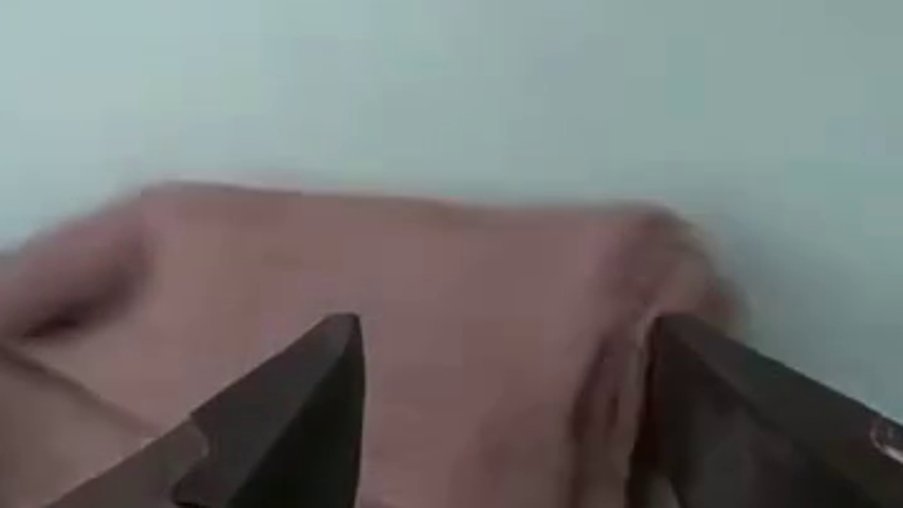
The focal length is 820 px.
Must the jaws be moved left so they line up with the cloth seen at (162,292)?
Yep.

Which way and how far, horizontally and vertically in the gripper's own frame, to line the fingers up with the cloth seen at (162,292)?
74 mm left and 28 mm down.

